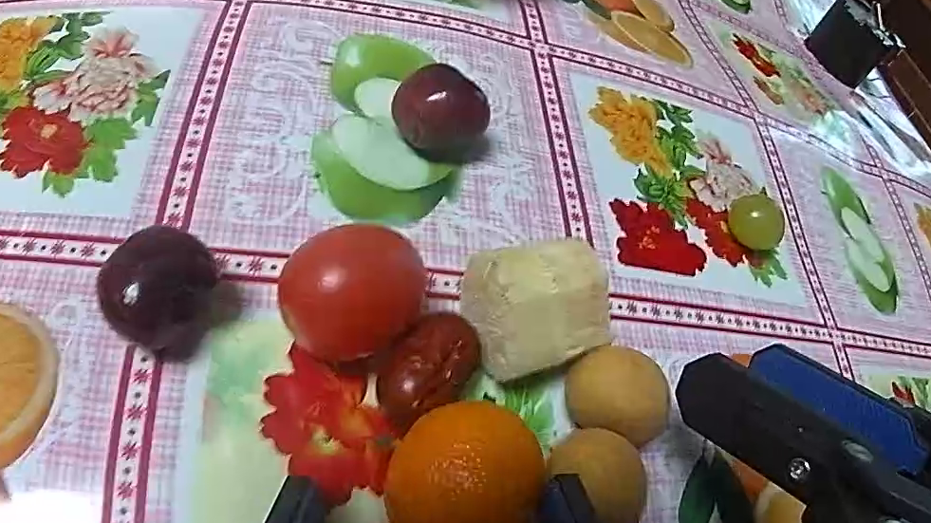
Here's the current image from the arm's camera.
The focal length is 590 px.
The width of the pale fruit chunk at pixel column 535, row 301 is 3.5 cm.
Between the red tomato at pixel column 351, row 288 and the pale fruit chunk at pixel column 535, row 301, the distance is 4.3 cm.
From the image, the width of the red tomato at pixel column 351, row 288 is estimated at 3.3 cm.
